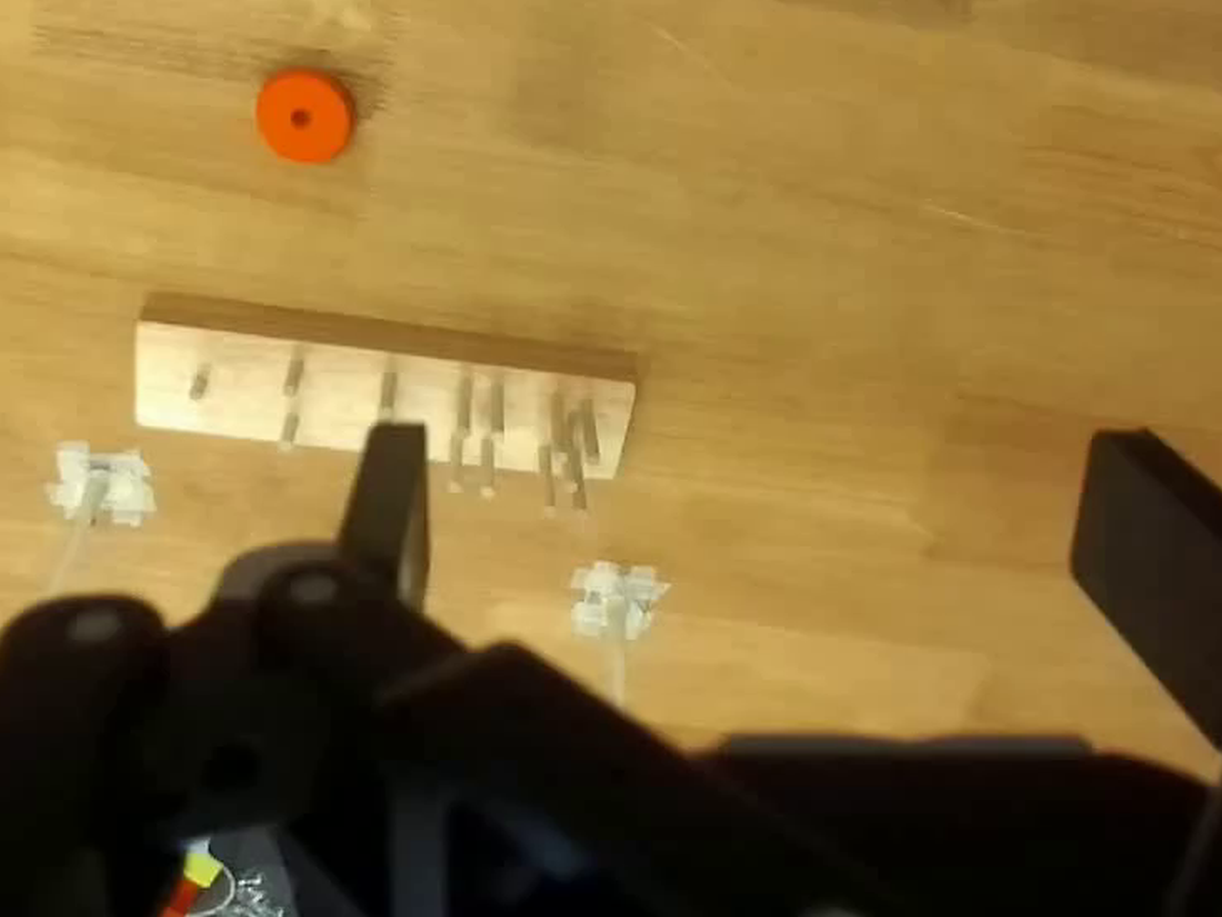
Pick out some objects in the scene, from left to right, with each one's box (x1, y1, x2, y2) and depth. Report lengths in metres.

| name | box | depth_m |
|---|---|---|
| wooden peg board | [135, 296, 636, 481] | 0.517 |
| orange wooden disc | [257, 70, 354, 164] | 0.477 |

